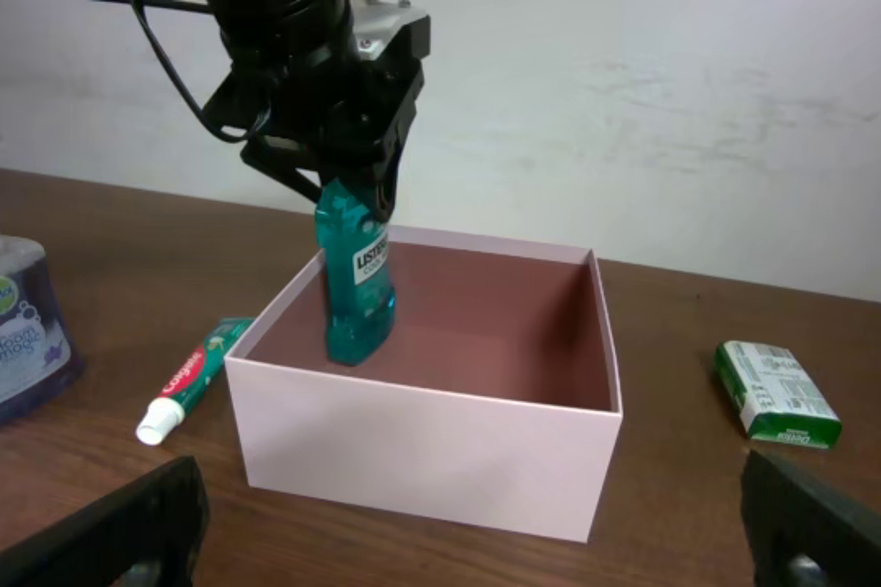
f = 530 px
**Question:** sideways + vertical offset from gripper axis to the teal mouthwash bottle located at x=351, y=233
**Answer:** left 71mm; down 35mm

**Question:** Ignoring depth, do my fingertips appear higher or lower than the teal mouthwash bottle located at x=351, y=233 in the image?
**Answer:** lower

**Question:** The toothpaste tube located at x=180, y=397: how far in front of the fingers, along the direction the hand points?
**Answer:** 206mm

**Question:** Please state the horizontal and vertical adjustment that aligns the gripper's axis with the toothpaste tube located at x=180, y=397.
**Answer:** left 181mm; down 131mm

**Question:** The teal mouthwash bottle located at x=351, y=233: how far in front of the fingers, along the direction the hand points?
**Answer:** 249mm

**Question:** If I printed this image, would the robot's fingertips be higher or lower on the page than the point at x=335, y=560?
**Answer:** higher

